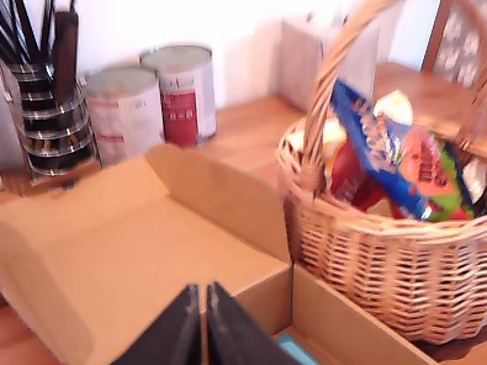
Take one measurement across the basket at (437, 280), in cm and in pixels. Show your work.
Real span ≈ 25.6 cm
Edges: (355, 15), (448, 340)
Span in pixels = √((448 − 355)² + (340 − 15)²) = 338 px
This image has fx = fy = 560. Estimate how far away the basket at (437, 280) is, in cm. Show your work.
Distance from the camera = focal length × real span ÷ span in pixels = 560 × 25.6 ÷ 338 = 42.4 cm
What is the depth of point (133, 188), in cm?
53.6
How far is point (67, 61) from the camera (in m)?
0.609
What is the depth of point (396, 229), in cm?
39.5
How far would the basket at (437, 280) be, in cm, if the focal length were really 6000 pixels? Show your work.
Distance from the camera = focal length × real span ÷ span in pixels = 6000 × 25.6 ÷ 338 = 454.4 cm
